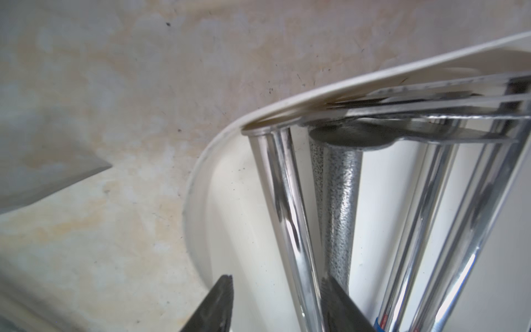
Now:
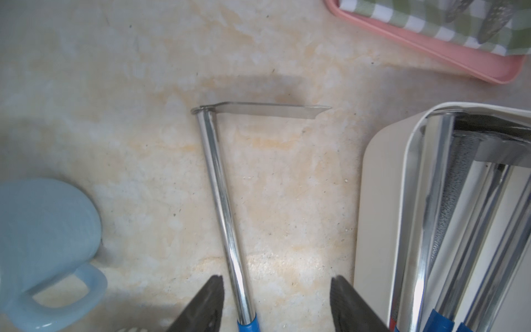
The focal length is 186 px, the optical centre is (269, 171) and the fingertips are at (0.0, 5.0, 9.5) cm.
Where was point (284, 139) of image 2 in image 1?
[82, 213]
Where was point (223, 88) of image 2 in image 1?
out of view
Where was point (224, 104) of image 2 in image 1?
out of view
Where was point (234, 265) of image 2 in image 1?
out of view
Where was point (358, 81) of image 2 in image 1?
[159, 73]
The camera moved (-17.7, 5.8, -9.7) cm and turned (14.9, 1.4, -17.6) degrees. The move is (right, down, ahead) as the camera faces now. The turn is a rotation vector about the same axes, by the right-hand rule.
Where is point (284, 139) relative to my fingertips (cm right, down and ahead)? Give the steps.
Same point in image 1: (82, 213)
Lens distortion: small
With the camera's turn undone = (82, 213) rotated by (-14.9, -1.4, 17.6) degrees = (50, 202)
Shift in x = 50 − 284 = -234 px
Pixels from centre = 50 − 269 = -219 px
Depth = (focal length × move right − pixels from centre × move ahead) ÷ shift = (186 × (-17.7) − (-219) × (-9.7)) ÷ (-234) = (-3292.2 − 2124.3) ÷ (-234) = -5416.5 ÷ (-234) = 23.1 cm
Right of the camera ≈ 1.9 cm
Down from the camera ≈ -3.8 cm
Offset = (right, down, depth) − fingertips = (1.9, -3.8, 23.1) − (0.0, 5.0, 9.5) = (1.9, -8.8, 13.6) cm
Between the fingers? no
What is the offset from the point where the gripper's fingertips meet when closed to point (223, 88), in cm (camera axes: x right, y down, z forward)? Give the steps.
Same point in image 1: out of view, so can't triangulate
Depth by eye ≈ 21.4 cm
Right of the camera ≈ -5.3 cm
Down from the camera ≈ -9.0 cm
Offset = (right, down, depth) − fingertips = (-5.3, -9.0, 21.4) − (0.0, 5.0, 9.5) = (-5.3, -14.0, 11.9) cm
Between the fingers? no
